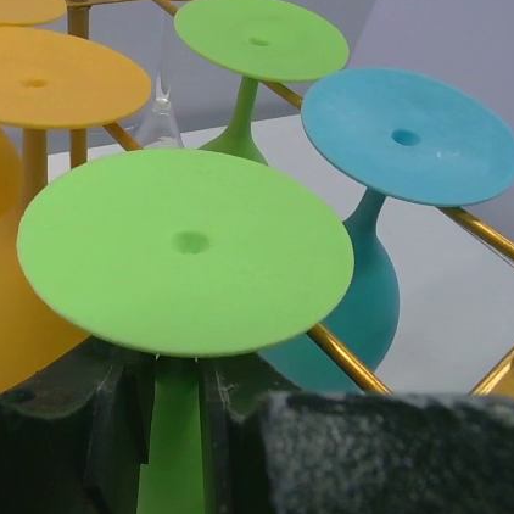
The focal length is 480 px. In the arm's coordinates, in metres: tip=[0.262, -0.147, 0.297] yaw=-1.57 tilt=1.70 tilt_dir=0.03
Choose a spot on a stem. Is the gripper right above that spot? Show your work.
Stem: pixel (32, 180)
Spot straight below the gripper: (180, 301)
Gap right in the image ≈ -0.056 m
Gap up in the image ≈ 0.043 m
Image right, in the arm's axes = (cos(yaw), sin(yaw)) = (cos(-1.57), sin(-1.57)) = (0.001, -1.000)
Image up, in the arm's axes = (-sin(yaw), cos(yaw)) = (1.000, 0.001)
Move = gap right × image right + gap up × image up = -0.056 × (0.001, -1.000) + 0.043 × (1.000, 0.001) = (0.043, 0.056) m
Target = tip + move = (0.262, -0.147) + (0.043, 0.056) = (0.305, -0.091) m
Distance to move = √(0.043² + 0.056²) = 0.071 m
Lined up (within 0.02 m)? 0.071 ≥ 0.02, so no
